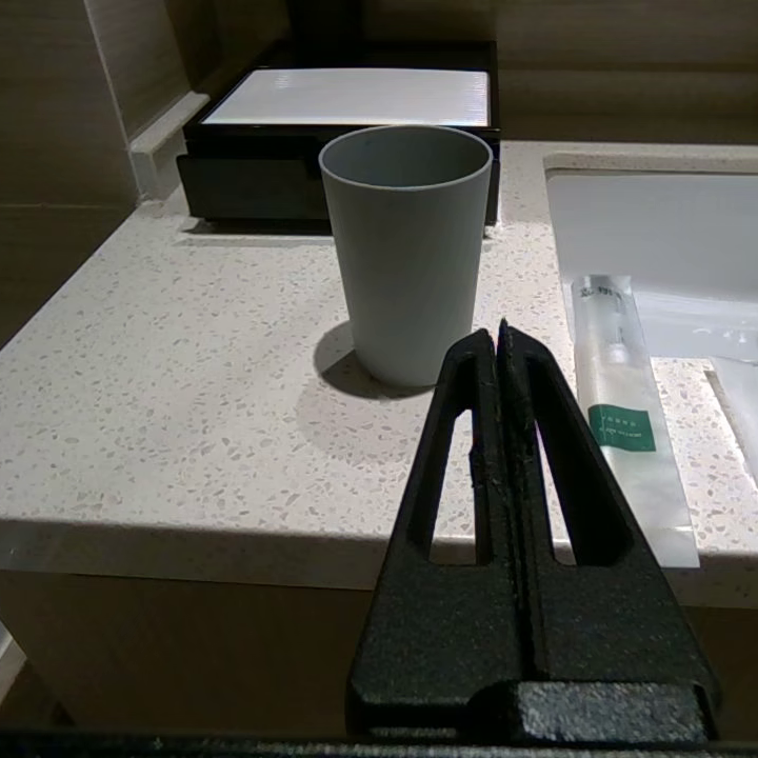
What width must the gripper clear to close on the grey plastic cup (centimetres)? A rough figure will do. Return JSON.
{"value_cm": 7}

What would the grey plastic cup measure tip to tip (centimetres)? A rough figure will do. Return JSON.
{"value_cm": 13}

